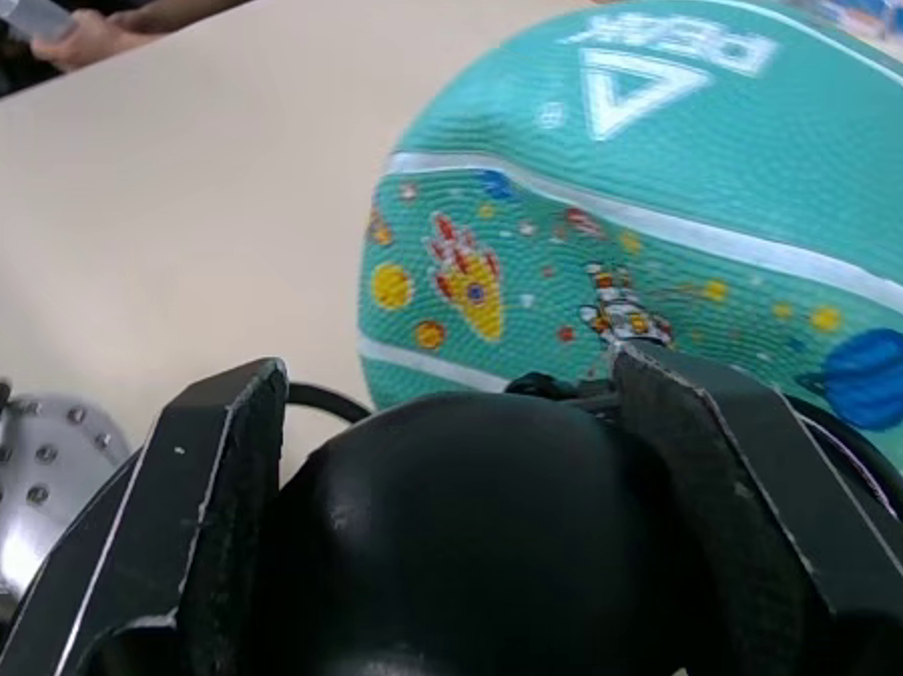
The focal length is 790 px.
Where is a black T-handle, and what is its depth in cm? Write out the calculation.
Pixel: (462, 600)
Edge pixels: (255, 605), (697, 605)
Span in pixels = 697 − 255 = 442 px
Actual span ≈ 4.2 cm
Depth = focal length × actual span / span in pixels = 790 × 4.2 / 442 = 7.5 cm
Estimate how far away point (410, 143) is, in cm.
21.8
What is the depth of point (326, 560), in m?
0.074
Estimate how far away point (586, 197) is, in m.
0.175
